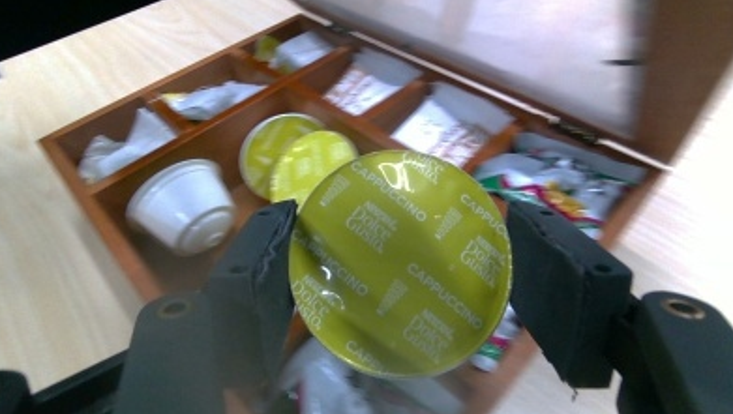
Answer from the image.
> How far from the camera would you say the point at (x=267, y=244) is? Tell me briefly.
That's 7.9 centimetres.
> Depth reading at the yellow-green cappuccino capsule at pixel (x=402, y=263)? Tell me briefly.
I'd say 8.6 centimetres.
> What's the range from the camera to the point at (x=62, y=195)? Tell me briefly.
Roughly 27.2 centimetres.
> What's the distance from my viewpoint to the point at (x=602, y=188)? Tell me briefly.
Approximately 18.4 centimetres.
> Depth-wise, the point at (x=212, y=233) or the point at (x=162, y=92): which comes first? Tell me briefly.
The nearer one is the point at (x=212, y=233).
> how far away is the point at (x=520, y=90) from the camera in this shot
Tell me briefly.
The depth is 20.3 centimetres.
